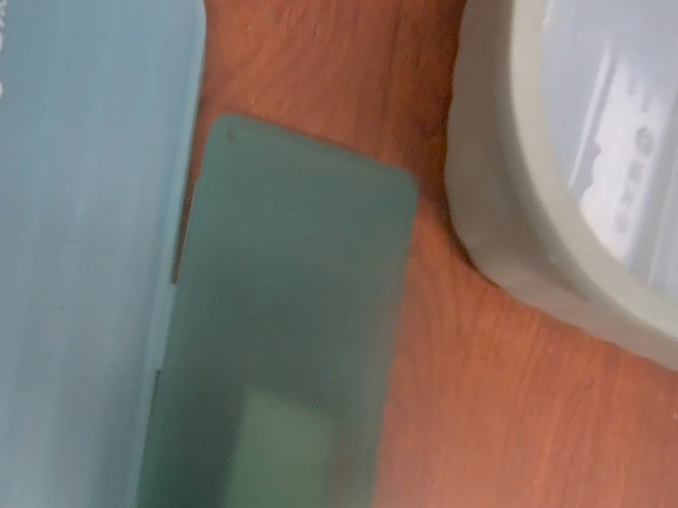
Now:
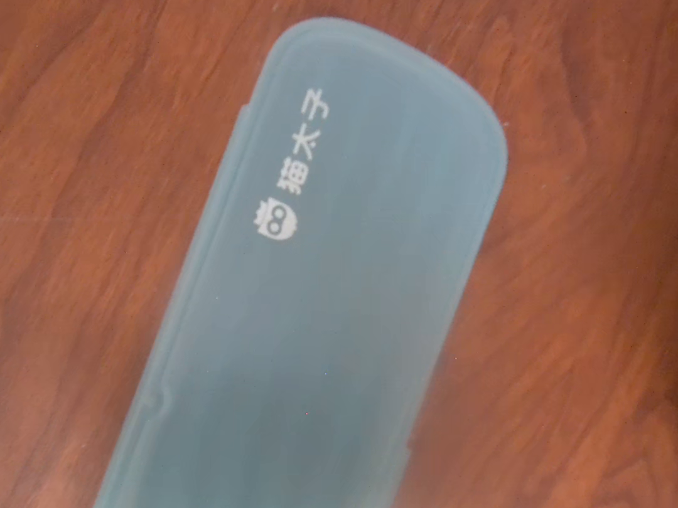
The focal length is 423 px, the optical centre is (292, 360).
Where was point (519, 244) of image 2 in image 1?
[242, 83]
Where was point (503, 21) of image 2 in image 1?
out of view
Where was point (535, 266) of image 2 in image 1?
[262, 100]
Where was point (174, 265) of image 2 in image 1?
out of view
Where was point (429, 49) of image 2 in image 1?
out of view
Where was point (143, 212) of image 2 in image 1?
out of view
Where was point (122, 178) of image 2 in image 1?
out of view
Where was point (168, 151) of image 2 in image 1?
out of view
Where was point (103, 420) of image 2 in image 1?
out of view
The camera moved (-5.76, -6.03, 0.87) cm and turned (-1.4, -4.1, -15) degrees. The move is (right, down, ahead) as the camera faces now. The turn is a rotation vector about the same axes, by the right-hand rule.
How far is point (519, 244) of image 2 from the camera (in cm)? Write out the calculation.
In image 1: (242, 83)
Lens distortion: small, but non-square pixels can throw off triangulation
Estimated depth ≈ 14.0 cm
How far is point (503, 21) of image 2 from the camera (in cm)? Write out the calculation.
In image 1: out of view, so can't triangulate
Estimated depth ≈ 13.6 cm
